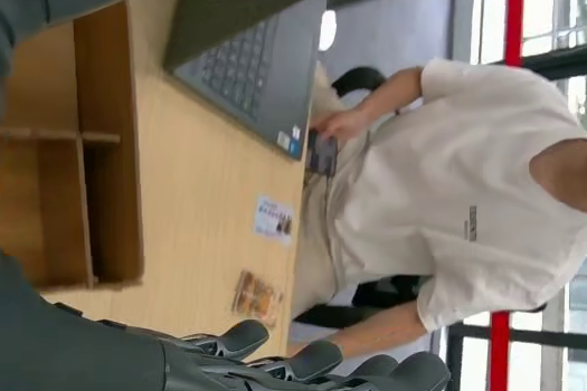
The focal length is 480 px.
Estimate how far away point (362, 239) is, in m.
1.006
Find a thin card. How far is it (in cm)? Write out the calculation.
Location: (273, 212)
Endpoints: (268, 236), (281, 203)
Size in the image = sqrt((281 - 268)**2 + (236 - 203)**2) = 35 px
Actual size ~ 5.1 cm
Depth = focal length * actual size / size in the image = 480 * 5.1 / 35 = 69.9 cm
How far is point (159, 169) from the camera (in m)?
0.490
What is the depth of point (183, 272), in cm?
52.7
